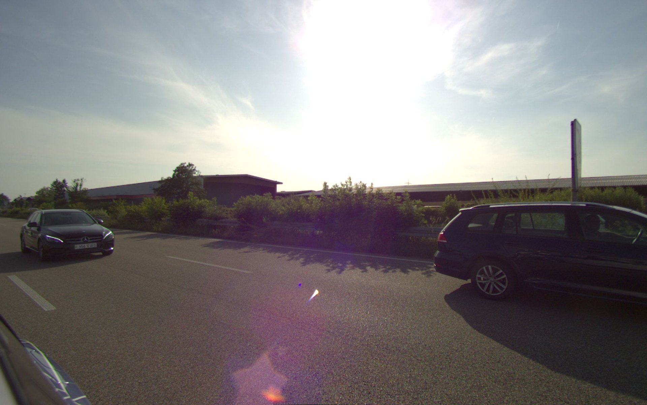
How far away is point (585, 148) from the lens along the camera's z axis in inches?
324

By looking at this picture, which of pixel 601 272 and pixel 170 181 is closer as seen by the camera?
pixel 601 272

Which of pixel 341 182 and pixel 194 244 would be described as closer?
pixel 341 182

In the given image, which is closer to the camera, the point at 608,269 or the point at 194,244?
the point at 608,269

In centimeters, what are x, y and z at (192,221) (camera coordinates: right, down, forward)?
(-713, 110, 1906)

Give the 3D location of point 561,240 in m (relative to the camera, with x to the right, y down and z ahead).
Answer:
(3.38, 0.53, 4.67)

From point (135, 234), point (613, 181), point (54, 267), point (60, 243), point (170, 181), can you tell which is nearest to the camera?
point (54, 267)

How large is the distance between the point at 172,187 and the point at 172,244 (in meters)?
52.4

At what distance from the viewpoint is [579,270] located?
4419 millimetres

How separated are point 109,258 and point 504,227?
10647 millimetres

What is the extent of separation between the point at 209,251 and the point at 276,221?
159 inches

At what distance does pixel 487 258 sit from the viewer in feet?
16.7

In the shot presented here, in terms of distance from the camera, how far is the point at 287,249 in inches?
450

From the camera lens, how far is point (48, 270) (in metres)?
8.20

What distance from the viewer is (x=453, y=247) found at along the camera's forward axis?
5.45m

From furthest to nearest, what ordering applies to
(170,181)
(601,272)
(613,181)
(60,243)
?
(170,181), (613,181), (60,243), (601,272)

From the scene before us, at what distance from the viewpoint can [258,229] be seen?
570 inches

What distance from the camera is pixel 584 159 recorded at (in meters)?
8.16

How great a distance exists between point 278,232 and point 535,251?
1042 cm

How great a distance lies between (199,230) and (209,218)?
2.52ft

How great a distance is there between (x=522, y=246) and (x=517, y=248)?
0.25ft

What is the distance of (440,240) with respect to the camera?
5606 millimetres

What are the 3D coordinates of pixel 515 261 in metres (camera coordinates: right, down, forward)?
(2.83, 0.84, 4.82)
